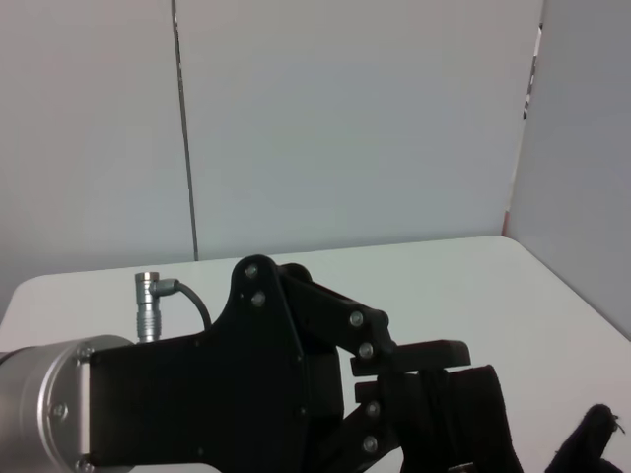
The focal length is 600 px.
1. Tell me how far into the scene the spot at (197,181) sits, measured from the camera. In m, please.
It's 0.651 meters away.
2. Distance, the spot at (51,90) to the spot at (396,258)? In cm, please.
I'd say 40.9 centimeters.
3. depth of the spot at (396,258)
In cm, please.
I'd say 71.0 centimeters.
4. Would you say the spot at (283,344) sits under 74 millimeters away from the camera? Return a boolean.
false
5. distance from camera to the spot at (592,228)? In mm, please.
Close to 635 millimeters.
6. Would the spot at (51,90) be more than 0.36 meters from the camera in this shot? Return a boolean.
true
